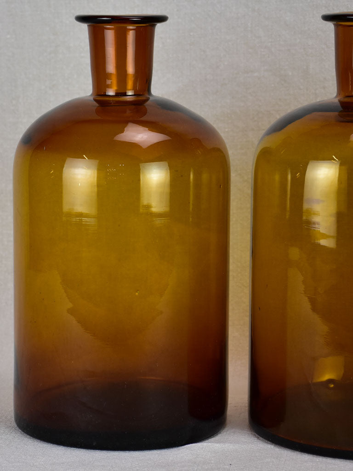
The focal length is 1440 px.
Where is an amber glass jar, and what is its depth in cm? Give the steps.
Location: (119, 259)
Endpoints: (119, 19), (119, 447)
Size in pixels = 447 - 19 = 428 px
Real size ≈ 32.0 cm
Distance from the camera = focal length · real size / size in pixels = 1440 · 32.0 / 428 = 107.7 cm
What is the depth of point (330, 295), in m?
1.067
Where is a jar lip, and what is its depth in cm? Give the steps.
Location: (121, 19)
Endpoints: (75, 18), (167, 19)
Size in pixels = √((167 - 75)² + (19 - 18)²) = 92 px
Real size ≈ 6.9 cm
Distance from the camera = focal length · real size / size in pixels = 1440 · 6.9 / 92 = 108.0 cm
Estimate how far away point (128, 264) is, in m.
1.068
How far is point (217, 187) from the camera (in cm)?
110.0
